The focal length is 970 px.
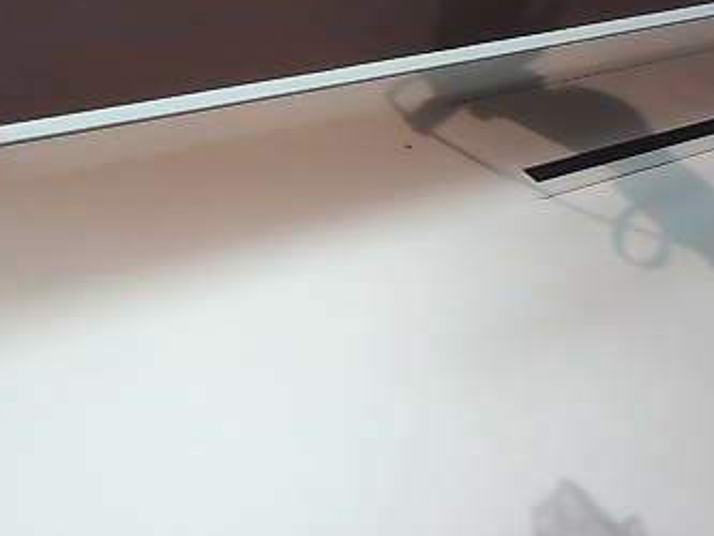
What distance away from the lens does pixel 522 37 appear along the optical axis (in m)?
0.784

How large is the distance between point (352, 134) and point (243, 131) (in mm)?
73

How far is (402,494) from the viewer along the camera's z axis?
42.6 cm

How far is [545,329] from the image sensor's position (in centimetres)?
52.8

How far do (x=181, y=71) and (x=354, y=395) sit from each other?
22.5cm

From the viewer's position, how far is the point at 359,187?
1.913 feet

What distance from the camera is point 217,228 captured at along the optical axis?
1.727ft

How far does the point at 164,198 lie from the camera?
53.5 cm

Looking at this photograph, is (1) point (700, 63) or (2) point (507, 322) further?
(1) point (700, 63)

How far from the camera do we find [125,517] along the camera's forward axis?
1.265 ft

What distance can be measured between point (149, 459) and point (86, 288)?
10.4 cm

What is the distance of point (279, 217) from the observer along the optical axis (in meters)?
0.545

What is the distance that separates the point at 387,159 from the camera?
61.4 centimetres

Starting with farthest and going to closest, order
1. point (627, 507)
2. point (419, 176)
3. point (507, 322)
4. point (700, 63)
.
1. point (700, 63)
2. point (419, 176)
3. point (507, 322)
4. point (627, 507)

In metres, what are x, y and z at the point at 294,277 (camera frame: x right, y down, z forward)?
(-0.033, 0.005, 0.511)

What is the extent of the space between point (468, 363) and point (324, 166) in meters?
0.165

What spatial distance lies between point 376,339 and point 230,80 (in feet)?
0.653

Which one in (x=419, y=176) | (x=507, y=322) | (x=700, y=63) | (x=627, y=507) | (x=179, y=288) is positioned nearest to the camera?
(x=627, y=507)

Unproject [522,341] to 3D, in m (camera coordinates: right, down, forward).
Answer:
(0.085, 0.038, 0.516)

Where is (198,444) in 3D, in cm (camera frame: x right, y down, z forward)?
(-6.8, 7.6, 41.9)

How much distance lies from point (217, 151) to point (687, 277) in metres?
0.286

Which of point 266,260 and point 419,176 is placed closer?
point 266,260

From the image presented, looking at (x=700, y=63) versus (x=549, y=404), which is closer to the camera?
(x=549, y=404)
